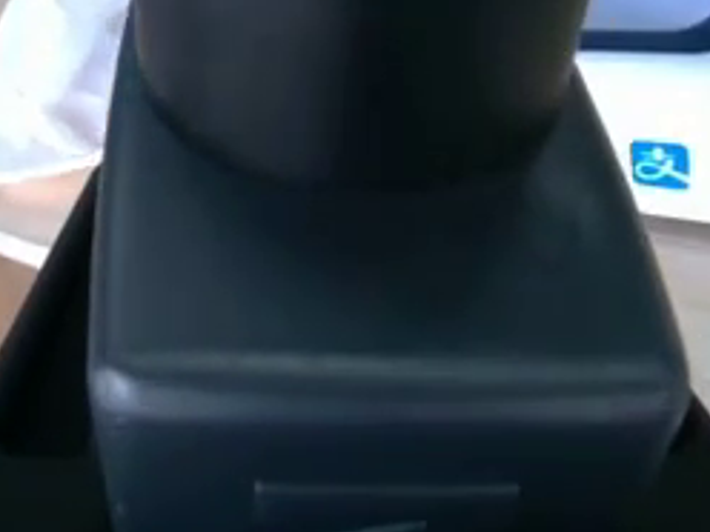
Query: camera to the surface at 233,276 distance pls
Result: Approximately 6.3 cm.
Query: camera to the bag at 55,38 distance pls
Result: Approximately 54.4 cm.
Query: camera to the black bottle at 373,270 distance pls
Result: Approximately 6.5 cm.
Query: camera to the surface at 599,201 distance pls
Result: Approximately 7.2 cm.
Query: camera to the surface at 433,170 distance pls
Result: Approximately 7.0 cm.
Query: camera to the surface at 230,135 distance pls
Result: Approximately 6.9 cm.
